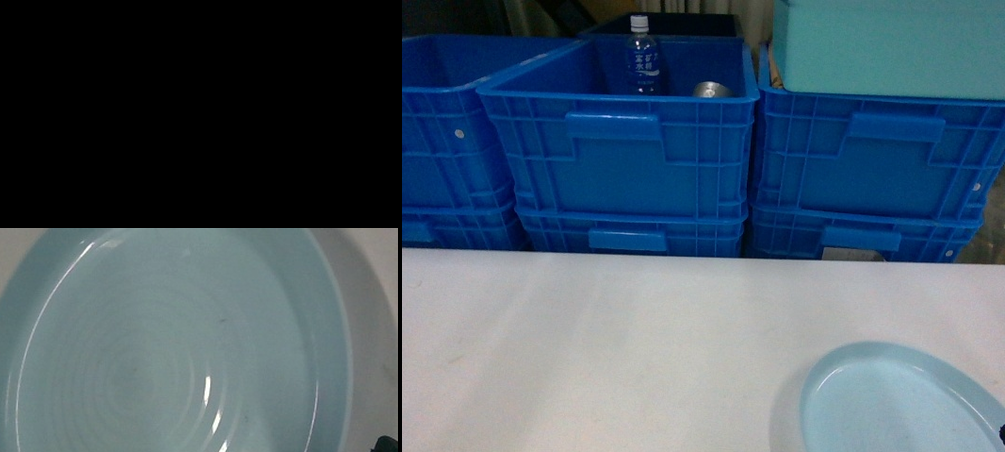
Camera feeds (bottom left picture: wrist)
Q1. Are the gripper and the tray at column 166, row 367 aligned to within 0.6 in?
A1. No.

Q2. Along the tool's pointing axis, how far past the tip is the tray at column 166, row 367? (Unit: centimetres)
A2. Around 8.0 cm.

